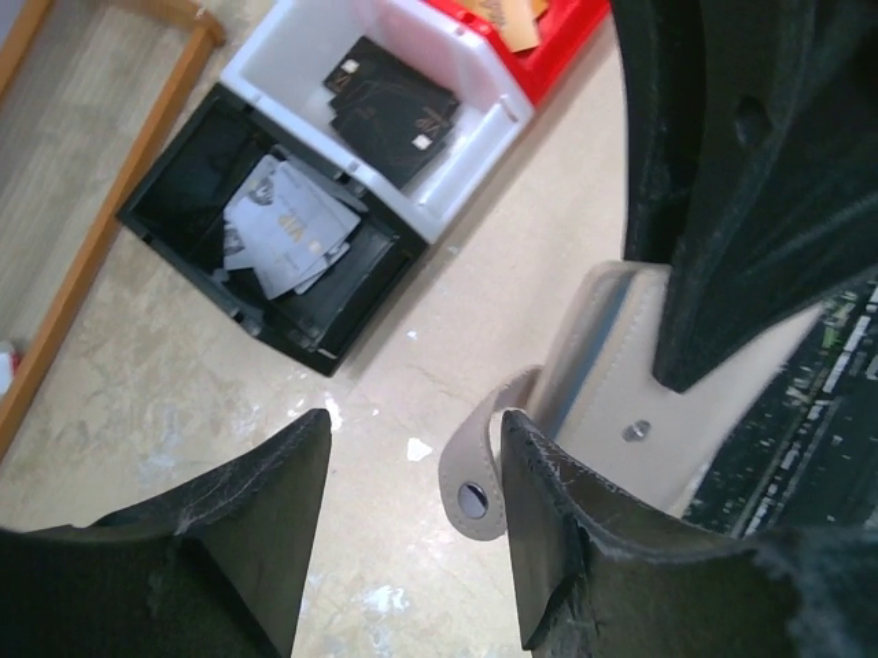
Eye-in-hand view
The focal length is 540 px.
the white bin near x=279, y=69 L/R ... left
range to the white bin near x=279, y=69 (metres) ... 0.391
